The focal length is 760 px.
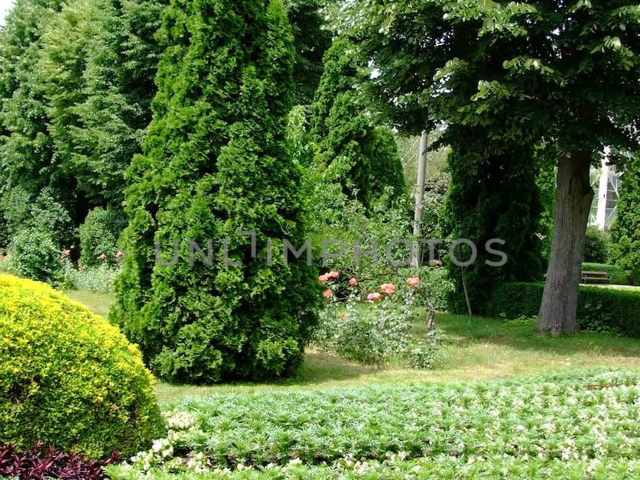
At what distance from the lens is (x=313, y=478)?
4.84 m

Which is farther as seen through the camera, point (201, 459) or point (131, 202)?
point (131, 202)

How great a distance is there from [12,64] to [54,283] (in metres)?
13.3

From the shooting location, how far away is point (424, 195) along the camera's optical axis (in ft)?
83.2

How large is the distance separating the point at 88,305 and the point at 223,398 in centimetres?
969

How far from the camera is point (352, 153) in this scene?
1680cm

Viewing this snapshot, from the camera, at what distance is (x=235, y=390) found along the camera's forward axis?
7961 mm

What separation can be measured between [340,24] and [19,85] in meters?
18.2

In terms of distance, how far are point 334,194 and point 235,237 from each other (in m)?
7.40

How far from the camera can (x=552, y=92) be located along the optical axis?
11373 millimetres

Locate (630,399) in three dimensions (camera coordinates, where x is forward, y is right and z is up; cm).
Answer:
(771, 317, -163)

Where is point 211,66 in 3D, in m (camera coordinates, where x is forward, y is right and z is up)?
(8.36, -1.19, 1.91)

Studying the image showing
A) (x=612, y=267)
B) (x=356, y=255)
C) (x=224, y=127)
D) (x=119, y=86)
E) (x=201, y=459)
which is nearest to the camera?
(x=201, y=459)

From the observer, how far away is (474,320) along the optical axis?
618 inches

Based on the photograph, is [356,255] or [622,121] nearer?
[622,121]

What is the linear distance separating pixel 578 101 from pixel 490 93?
5.07 feet

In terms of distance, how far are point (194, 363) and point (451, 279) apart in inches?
374

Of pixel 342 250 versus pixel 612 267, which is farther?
pixel 612 267

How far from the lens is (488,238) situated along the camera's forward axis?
54.2 ft

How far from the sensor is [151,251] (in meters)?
8.50

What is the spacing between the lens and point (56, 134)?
24.0 metres

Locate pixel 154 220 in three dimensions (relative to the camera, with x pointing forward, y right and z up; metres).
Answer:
(8.49, -1.84, 0.22)

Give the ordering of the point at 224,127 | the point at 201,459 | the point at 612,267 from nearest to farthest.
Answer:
the point at 201,459
the point at 224,127
the point at 612,267
